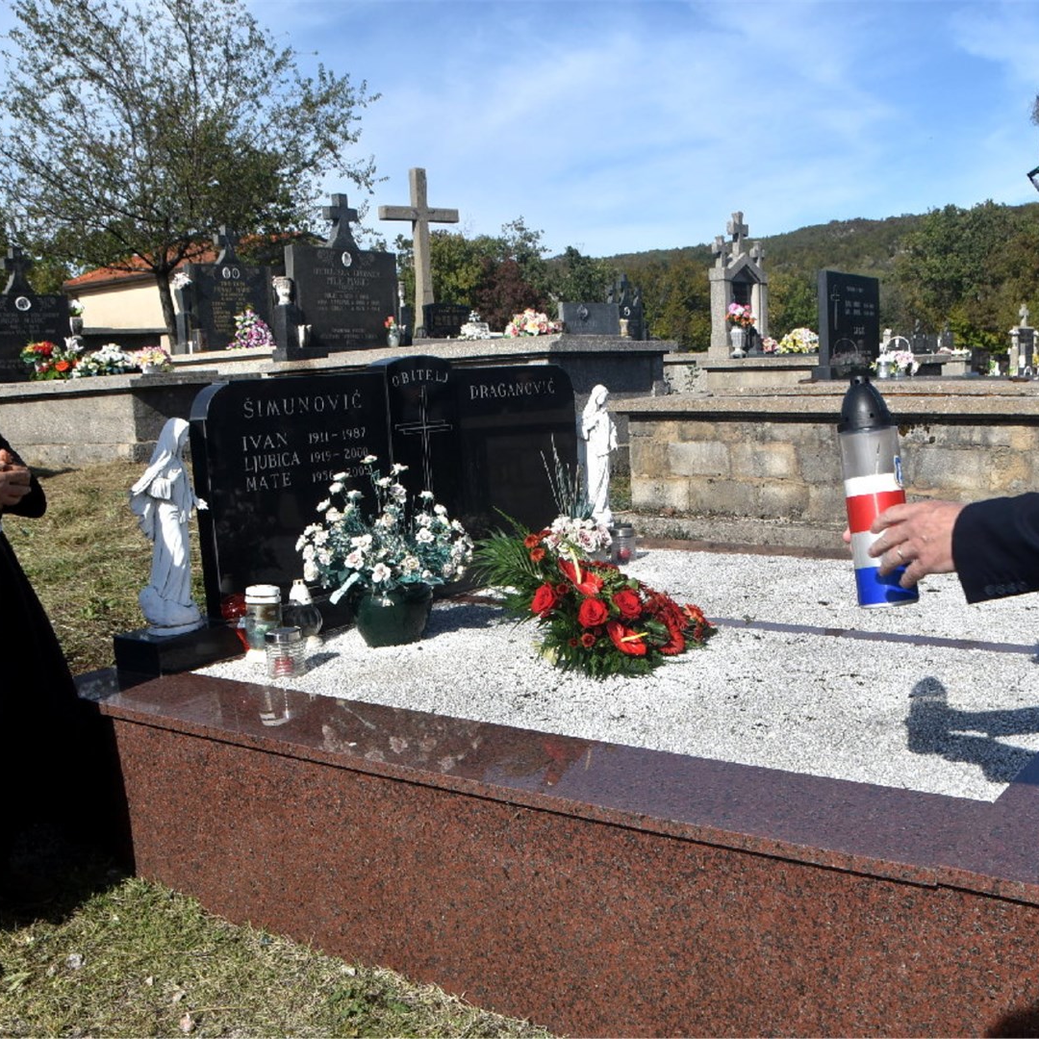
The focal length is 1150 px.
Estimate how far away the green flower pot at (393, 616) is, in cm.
470.7
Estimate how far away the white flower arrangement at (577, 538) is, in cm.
546.9
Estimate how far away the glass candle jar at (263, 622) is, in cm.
439.5
